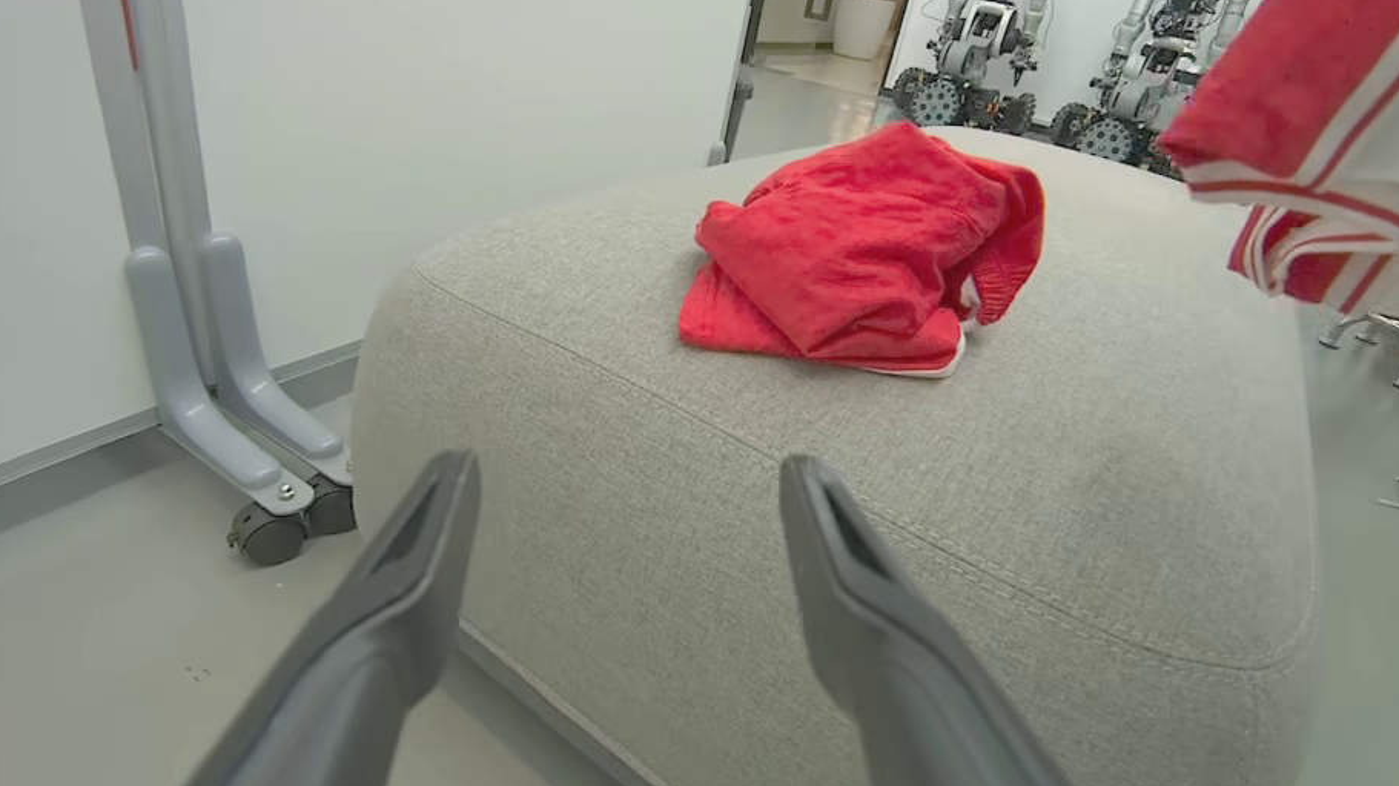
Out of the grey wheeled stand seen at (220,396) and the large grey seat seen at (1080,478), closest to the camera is the large grey seat.
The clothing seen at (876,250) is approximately 0.114 m in width.
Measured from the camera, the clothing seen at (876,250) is 0.344 m away.
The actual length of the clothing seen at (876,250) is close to 0.170 m.
